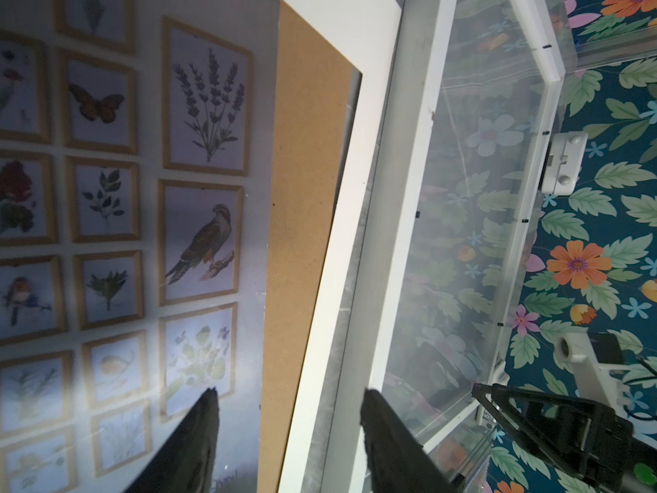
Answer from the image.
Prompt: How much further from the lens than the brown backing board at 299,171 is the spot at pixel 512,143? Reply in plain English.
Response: Just about 0.249 meters.

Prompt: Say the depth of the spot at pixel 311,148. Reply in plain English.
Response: It's 0.149 meters away.

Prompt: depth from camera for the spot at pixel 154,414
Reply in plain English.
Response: That's 0.111 meters.

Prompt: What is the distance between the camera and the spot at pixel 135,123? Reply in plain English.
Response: About 0.090 meters from the camera.

